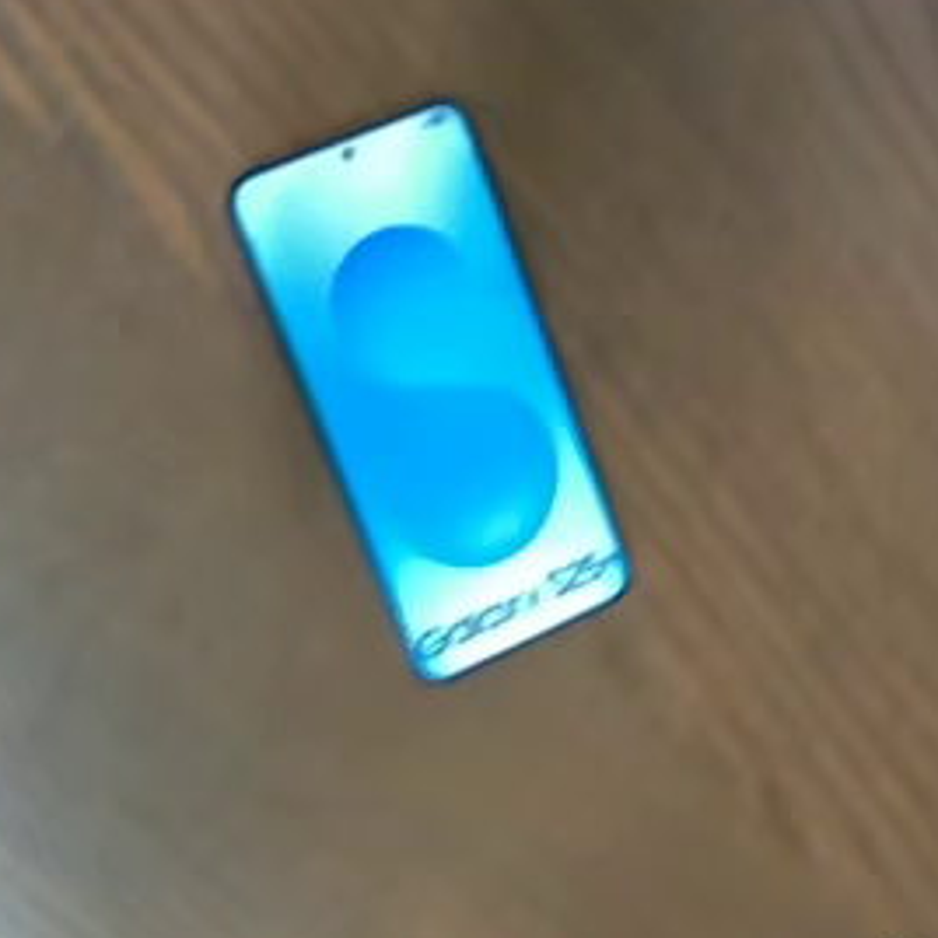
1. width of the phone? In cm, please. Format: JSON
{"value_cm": 7.3}
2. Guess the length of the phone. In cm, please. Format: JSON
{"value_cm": 15.6}
